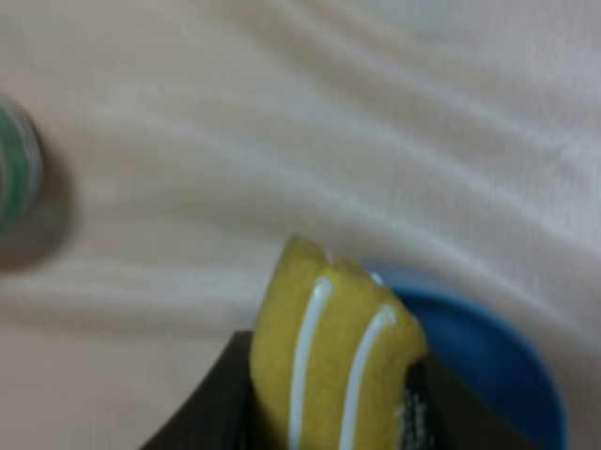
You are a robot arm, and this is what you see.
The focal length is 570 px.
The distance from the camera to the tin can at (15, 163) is 20 cm.
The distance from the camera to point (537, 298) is 23 cm.
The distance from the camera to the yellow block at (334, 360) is 9 cm.
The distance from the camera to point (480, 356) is 22 cm.
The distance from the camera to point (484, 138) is 22 cm.
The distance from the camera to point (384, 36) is 21 cm.
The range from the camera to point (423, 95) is 21 cm.
